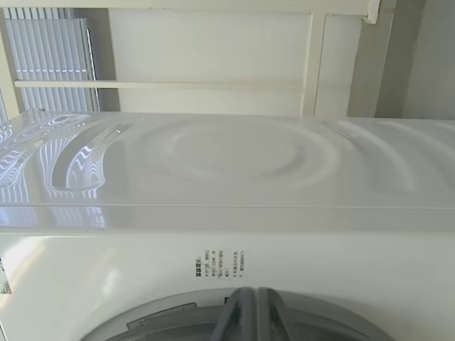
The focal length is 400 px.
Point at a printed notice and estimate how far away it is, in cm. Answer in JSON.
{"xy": [220, 264], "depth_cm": 35.7}
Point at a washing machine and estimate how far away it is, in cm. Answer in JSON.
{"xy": [61, 251], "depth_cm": 34.6}
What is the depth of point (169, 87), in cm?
100.7
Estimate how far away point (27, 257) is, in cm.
34.7
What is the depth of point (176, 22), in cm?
96.4
